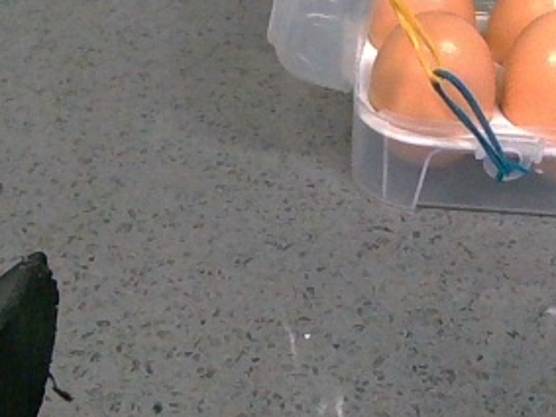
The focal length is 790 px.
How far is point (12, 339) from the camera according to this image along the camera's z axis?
0.089 meters

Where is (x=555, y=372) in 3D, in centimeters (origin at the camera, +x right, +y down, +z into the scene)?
(7.5, 4.4, 21.7)

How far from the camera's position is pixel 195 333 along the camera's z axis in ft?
0.737

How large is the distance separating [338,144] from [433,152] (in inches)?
2.13

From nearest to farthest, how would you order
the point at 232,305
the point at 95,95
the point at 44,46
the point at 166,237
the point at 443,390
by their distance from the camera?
the point at 443,390 → the point at 232,305 → the point at 166,237 → the point at 95,95 → the point at 44,46

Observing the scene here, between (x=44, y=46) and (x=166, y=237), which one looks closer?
(x=166, y=237)

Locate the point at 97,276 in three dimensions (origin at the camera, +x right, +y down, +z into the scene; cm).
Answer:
(-5.4, 2.0, 24.1)

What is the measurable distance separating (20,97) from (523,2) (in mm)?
201

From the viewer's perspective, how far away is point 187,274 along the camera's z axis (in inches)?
9.54

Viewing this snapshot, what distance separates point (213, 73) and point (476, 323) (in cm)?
16.3

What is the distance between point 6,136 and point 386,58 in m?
0.144

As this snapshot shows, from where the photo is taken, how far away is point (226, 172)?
282 mm

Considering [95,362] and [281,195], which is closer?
[95,362]

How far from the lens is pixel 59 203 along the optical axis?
0.873 feet

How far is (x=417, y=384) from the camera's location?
213 millimetres

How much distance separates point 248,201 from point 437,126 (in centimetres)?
6.8

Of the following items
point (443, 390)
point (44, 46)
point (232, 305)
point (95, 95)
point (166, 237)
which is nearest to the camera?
point (443, 390)

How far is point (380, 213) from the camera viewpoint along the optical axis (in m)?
0.267

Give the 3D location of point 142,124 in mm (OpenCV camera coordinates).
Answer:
(-52, -33, 304)

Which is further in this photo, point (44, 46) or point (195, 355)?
point (44, 46)

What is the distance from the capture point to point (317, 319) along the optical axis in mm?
229

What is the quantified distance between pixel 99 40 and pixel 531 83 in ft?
0.660

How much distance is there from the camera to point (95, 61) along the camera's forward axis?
34.1 cm
